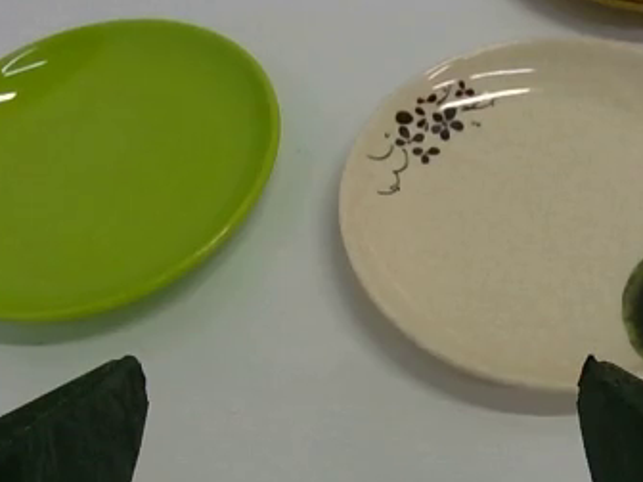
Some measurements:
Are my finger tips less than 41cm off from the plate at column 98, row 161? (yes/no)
Yes.
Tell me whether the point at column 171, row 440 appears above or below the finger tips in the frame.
Below.
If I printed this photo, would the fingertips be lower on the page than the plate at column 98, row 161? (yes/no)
Yes.
